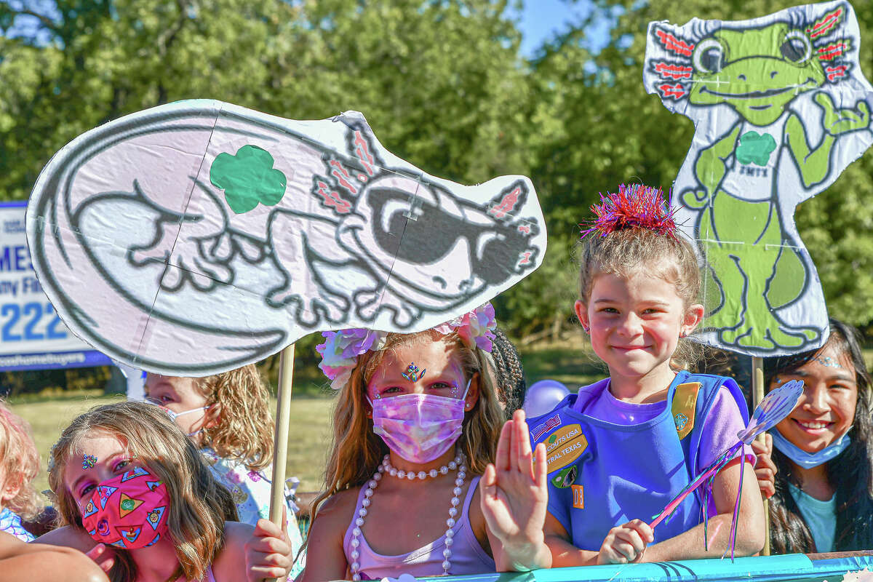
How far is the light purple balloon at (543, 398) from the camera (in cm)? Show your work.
Opposite edges: (526, 417), (562, 383)
Real size ≈ 23.5 cm
Size in pixels = √((562 − 526)² + (417 − 383)²) = 50 px
Focal length ≈ 860 px
Depth = focal length × real size / size in pixels = 860 × 23.5 / 50 = 404.2 cm
